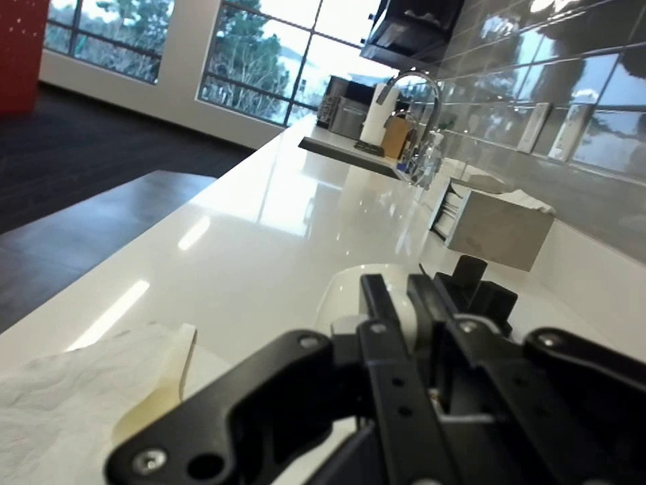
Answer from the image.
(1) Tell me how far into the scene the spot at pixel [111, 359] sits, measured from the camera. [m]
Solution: 0.28 m.
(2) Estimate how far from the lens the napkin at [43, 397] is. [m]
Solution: Close to 0.23 m.
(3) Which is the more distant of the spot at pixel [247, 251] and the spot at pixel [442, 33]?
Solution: Probably the spot at pixel [442, 33].
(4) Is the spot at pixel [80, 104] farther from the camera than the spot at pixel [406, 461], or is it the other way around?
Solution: Farther: the spot at pixel [80, 104]
